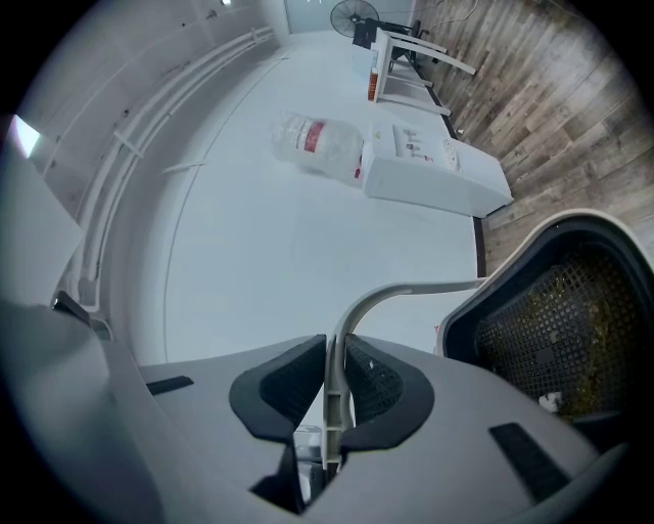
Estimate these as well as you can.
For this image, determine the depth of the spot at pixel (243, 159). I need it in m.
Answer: 0.888 m
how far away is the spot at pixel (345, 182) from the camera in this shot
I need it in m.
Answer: 0.816 m
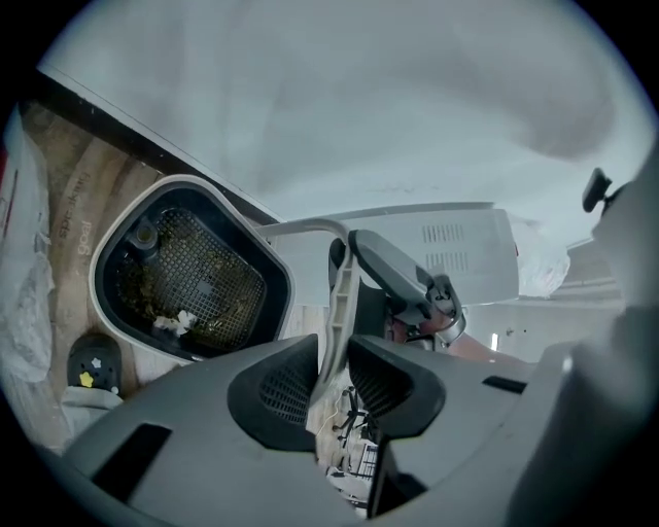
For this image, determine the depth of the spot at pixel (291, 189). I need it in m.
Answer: 0.369 m
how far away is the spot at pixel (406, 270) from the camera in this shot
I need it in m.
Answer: 0.124 m
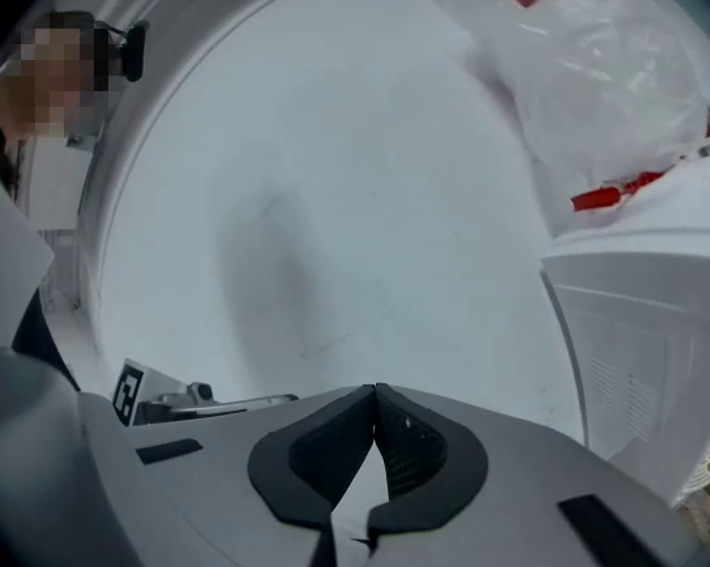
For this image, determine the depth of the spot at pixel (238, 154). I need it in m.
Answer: 0.376 m
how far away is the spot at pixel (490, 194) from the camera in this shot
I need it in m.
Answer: 0.257 m
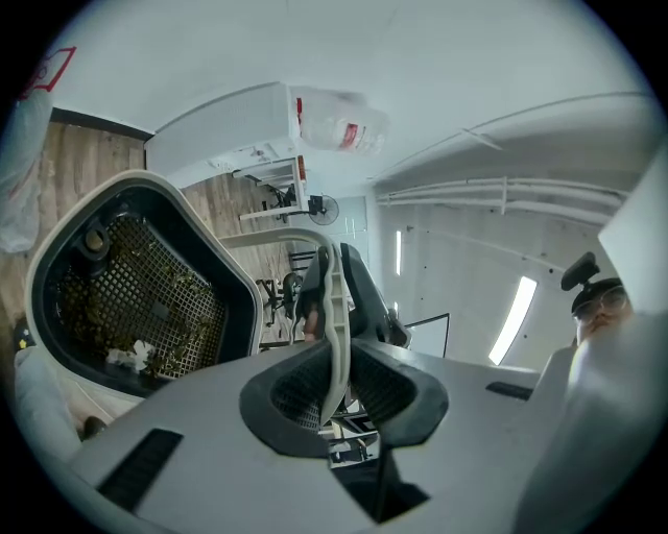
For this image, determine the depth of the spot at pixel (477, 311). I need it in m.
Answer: 2.376 m
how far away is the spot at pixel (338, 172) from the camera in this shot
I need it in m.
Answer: 2.344 m
